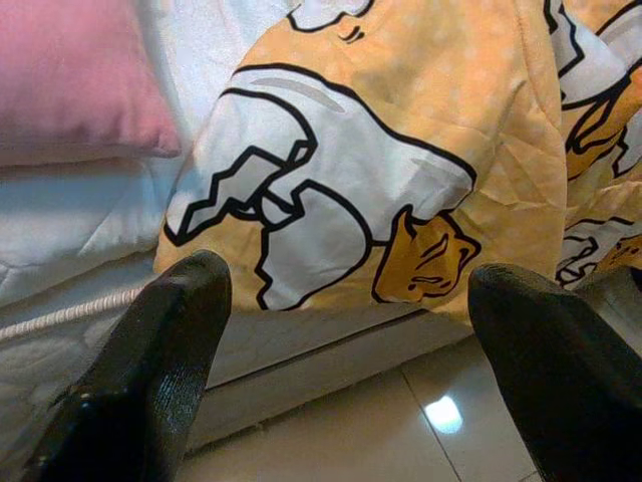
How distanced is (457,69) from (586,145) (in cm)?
14.7

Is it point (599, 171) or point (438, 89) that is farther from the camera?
point (599, 171)

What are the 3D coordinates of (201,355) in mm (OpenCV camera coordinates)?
(-24, 24, 82)

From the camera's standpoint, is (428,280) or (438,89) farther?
(428,280)

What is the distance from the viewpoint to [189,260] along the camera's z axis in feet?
0.311

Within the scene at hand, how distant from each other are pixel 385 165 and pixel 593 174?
262 mm

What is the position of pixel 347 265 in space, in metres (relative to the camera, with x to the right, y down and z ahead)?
(0.024, 0.024, 0.350)

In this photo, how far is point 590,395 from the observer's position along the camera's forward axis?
62mm

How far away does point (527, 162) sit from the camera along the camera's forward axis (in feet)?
1.190

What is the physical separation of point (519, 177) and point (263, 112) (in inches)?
9.46

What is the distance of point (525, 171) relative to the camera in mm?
367

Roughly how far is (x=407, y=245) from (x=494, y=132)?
0.120 metres

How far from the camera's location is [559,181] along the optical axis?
0.370 metres

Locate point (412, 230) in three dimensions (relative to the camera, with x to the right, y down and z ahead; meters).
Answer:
(0.080, -0.006, 0.348)

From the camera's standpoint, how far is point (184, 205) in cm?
28.7

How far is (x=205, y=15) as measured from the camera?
0.379 metres

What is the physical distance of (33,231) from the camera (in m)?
0.269

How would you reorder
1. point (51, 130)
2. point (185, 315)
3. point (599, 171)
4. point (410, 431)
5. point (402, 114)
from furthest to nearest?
1. point (410, 431)
2. point (599, 171)
3. point (402, 114)
4. point (51, 130)
5. point (185, 315)

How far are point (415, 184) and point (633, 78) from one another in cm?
22.4

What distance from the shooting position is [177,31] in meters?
0.359

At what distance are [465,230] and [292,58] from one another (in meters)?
0.234

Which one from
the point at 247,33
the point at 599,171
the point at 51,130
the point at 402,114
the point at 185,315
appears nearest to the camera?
the point at 185,315

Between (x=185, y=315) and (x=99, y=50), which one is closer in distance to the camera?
(x=185, y=315)
